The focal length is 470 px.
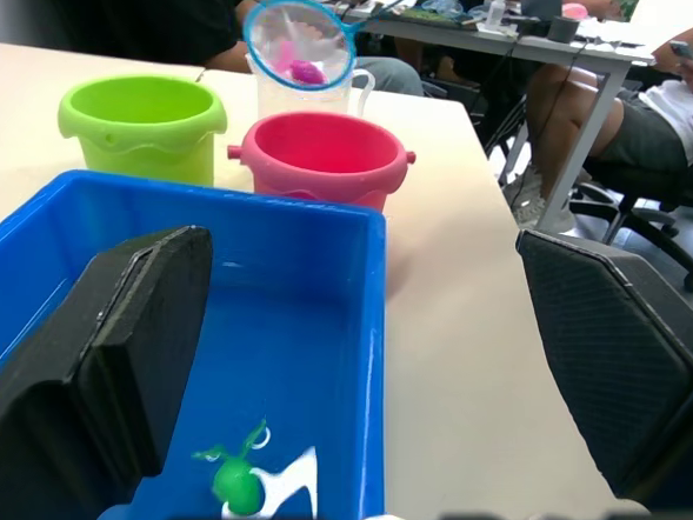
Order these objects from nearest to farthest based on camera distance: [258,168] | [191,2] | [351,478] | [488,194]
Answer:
1. [351,478]
2. [258,168]
3. [488,194]
4. [191,2]

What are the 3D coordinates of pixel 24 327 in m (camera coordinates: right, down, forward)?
(-0.176, 0.037, 0.247)

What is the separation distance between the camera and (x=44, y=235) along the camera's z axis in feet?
0.821

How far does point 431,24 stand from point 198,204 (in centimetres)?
101.9

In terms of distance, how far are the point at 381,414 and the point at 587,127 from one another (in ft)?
4.190

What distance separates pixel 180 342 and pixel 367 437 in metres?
0.107

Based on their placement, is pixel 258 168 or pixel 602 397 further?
pixel 258 168

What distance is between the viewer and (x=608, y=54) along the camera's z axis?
1085mm

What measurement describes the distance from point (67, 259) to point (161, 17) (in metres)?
0.815

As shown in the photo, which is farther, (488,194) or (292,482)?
(488,194)

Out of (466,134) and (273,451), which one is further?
(466,134)

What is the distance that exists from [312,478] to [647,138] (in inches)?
56.82

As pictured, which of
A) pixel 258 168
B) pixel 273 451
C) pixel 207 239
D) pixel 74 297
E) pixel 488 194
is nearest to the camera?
pixel 74 297

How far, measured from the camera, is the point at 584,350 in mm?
76

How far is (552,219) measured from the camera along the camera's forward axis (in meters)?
1.419

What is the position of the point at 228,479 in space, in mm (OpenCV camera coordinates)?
(-49, 92, 191)

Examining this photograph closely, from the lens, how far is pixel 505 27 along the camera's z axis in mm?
1125

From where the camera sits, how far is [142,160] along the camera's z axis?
31.1 cm

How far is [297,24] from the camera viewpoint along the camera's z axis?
15.57 inches

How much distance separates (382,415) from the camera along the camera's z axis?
174 mm

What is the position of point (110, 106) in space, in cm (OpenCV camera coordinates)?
(-19.0, -12.4, 36.8)

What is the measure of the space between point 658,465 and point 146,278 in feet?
0.251

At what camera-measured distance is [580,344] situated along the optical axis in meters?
0.077
